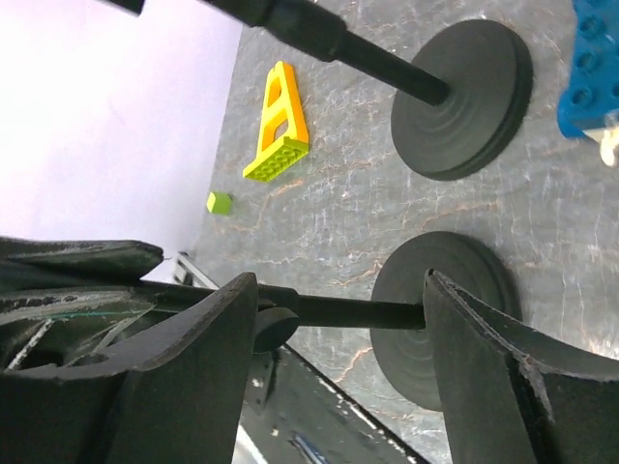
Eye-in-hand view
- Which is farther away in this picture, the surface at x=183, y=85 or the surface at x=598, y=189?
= surface at x=183, y=85
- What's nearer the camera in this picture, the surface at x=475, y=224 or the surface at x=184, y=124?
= surface at x=475, y=224
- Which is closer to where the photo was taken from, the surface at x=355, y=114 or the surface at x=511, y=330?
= surface at x=511, y=330
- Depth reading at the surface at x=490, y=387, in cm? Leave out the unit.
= 8.0
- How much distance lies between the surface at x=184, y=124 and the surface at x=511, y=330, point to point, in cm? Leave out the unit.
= 71.7
